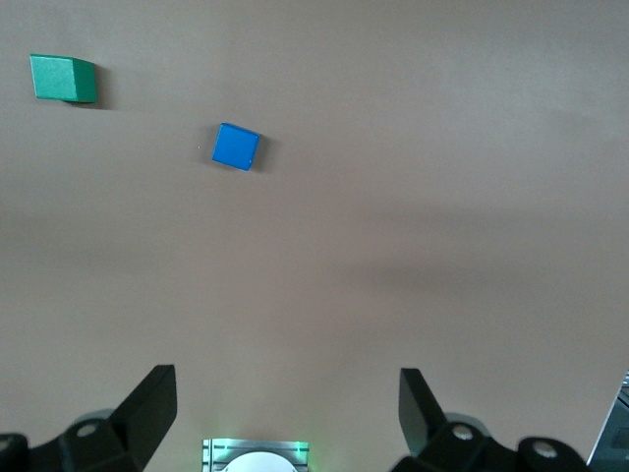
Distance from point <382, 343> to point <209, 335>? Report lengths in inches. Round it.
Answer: 12 in
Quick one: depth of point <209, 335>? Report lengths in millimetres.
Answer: 628 mm
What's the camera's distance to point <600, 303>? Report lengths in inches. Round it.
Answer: 26 in
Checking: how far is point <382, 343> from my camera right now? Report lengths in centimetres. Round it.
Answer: 66 cm
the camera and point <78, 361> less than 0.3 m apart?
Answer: No
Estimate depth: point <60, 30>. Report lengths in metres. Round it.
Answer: 0.48 m
